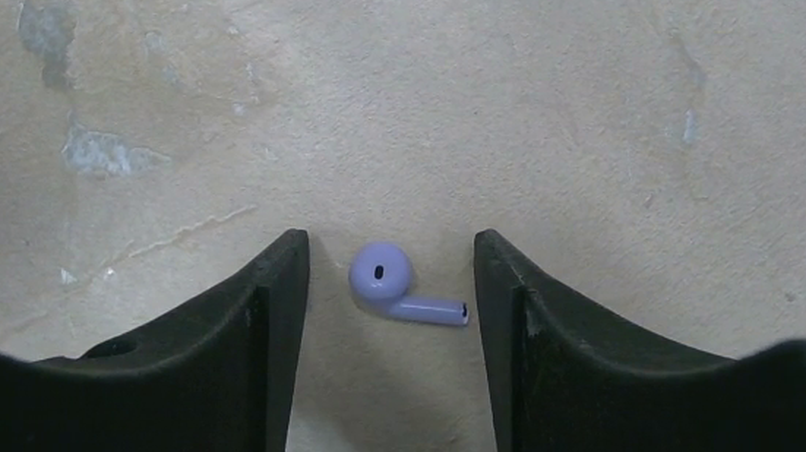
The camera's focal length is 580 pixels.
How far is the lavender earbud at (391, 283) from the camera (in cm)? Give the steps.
True size ≈ 2.8 cm
Endpoints: (357, 254), (439, 324)
Size in the image = √((439 - 357)² + (324 - 254)²) = 108 px
Distance = focal length × true size / size in the image = 580 × 2.8 / 108 = 15.0 cm
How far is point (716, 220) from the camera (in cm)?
15.6
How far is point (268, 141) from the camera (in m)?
0.155
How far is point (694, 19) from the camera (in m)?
0.158
